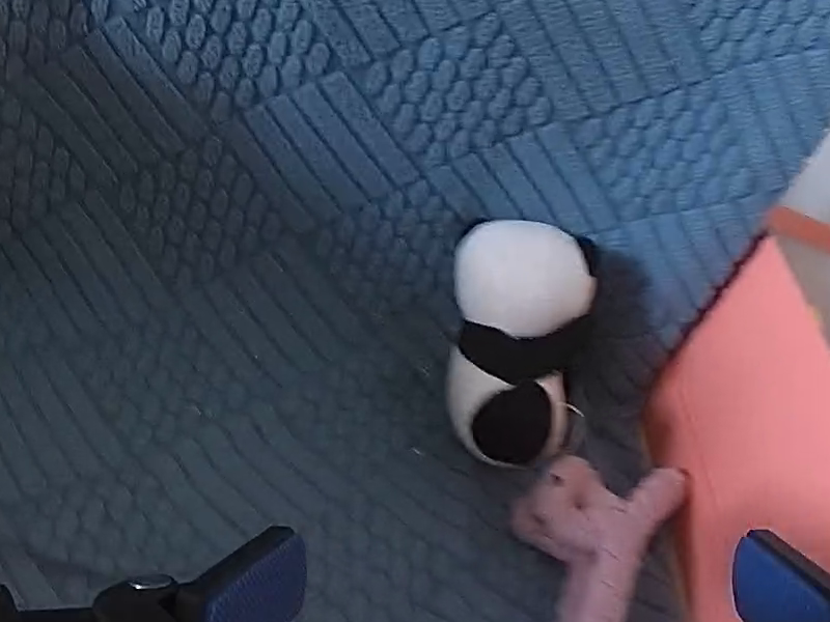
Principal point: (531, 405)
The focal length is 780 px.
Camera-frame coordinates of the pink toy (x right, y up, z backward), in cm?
(3.1, -6.3, -31.6)
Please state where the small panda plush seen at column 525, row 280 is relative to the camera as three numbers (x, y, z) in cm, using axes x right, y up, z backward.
(0.0, 4.1, -32.3)
